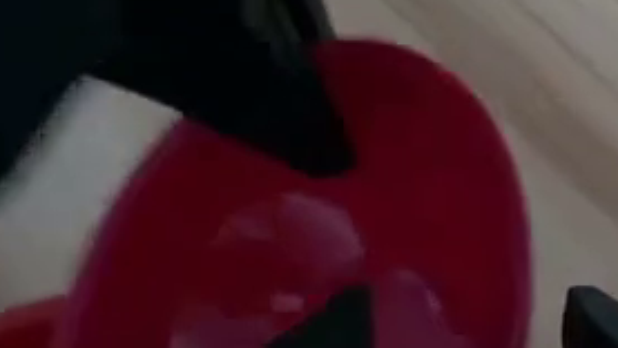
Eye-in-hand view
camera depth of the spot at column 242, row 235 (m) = 0.18
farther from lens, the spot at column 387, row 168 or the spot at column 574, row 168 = spot at column 574, row 168
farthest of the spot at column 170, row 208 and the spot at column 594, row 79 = spot at column 594, row 79
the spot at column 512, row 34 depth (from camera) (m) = 0.36
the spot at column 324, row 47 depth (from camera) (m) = 0.17
